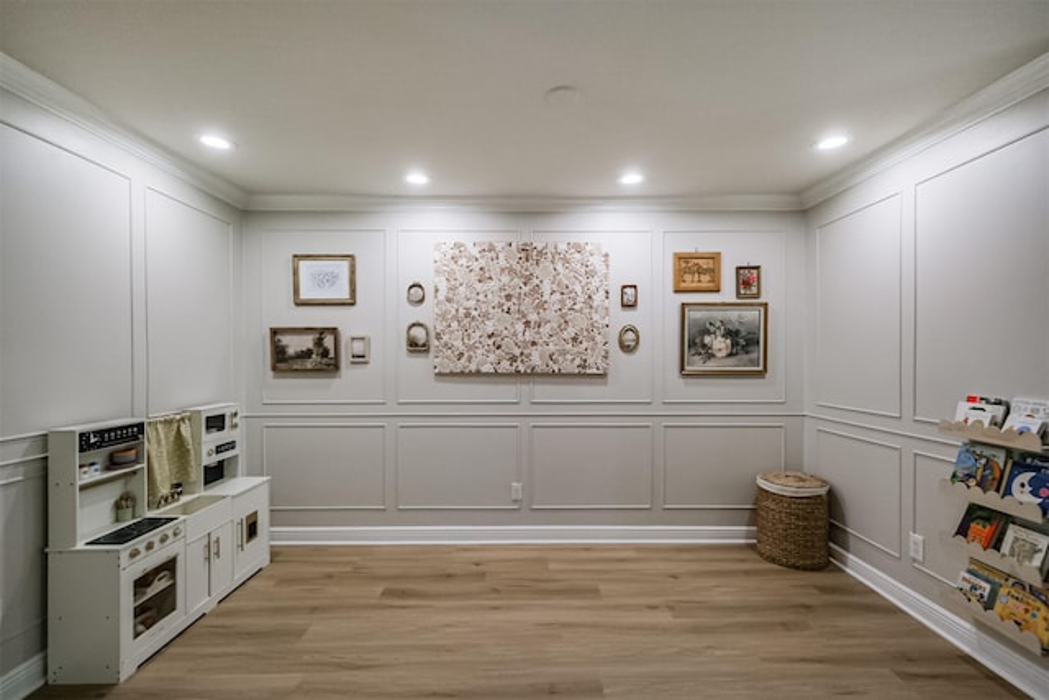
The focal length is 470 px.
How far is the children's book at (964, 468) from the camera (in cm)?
225.2
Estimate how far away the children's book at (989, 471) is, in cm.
215.2
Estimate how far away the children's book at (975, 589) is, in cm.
219.3
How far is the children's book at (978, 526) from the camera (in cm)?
220.1
